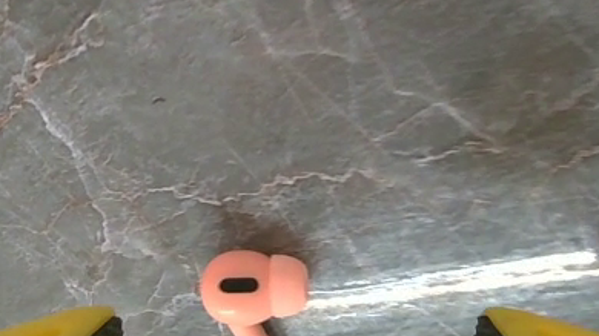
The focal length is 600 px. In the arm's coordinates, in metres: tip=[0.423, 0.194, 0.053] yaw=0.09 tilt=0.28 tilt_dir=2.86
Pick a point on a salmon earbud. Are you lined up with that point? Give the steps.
Salmon earbud: pixel (251, 292)
Going straight down, the gripper lands at: (338, 223)
Offset right in the picture ≈ -0.015 m
Offset up in the picture ≈ -0.011 m
Picture right, in the arm's axes = (cos(yaw), sin(yaw)) = (cos(0.09), sin(0.09)) = (0.996, 0.090)
Picture up, in the arm's axes = (-sin(yaw), cos(yaw)) = (-0.090, 0.996)
Move = offset right × picture right + offset up × picture up = -0.015 × (0.996, 0.090) + (-0.011) × (-0.090, 0.996) = (-0.014, -0.012) m
New position = tip + move = (0.423, 0.194) + (-0.014, -0.012) = (0.409, 0.182) m
Length of the move = √((-0.014)² + (-0.012)²) = 0.018 m
Lined up (within 0.02 m)? 0.018 < 0.02, so yes
